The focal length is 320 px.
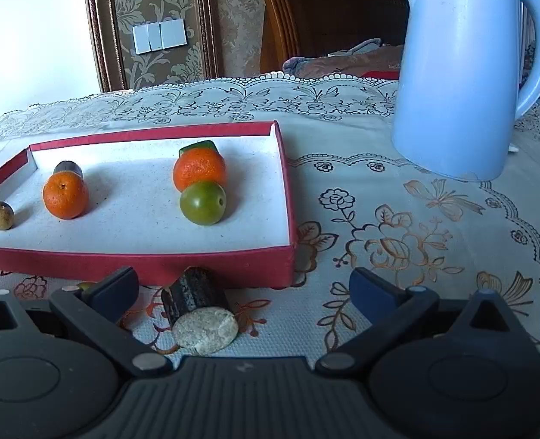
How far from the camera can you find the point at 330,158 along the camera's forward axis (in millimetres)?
321

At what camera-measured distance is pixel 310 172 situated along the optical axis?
300mm

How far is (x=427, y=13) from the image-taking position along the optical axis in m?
0.236

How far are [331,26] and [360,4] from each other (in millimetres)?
325

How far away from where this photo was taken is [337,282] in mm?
195

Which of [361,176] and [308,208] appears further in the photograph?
[361,176]

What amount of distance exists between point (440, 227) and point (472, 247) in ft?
0.105

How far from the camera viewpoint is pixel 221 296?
16.0 cm

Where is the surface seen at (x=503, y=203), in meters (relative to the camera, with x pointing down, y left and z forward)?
(-0.009, -0.225, 0.249)

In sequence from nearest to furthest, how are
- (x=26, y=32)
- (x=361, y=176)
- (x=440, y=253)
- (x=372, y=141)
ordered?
(x=440, y=253)
(x=361, y=176)
(x=372, y=141)
(x=26, y=32)

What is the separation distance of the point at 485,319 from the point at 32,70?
1.047m

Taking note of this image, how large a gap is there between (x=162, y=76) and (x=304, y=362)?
1.024 meters

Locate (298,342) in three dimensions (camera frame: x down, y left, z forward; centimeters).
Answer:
(6.6, -1.6, 16.4)

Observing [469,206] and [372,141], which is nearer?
[469,206]

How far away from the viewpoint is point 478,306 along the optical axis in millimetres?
72

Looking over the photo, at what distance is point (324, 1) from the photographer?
1141mm

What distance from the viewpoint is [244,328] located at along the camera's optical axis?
0.172 metres

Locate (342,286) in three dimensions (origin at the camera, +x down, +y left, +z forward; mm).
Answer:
(42, -45, 193)

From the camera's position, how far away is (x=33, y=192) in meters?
0.287

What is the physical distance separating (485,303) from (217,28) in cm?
116.1

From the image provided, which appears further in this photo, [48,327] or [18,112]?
[18,112]

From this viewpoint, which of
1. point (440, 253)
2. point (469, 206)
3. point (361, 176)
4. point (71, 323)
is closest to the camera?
point (71, 323)

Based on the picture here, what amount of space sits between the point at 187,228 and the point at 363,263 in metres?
0.129
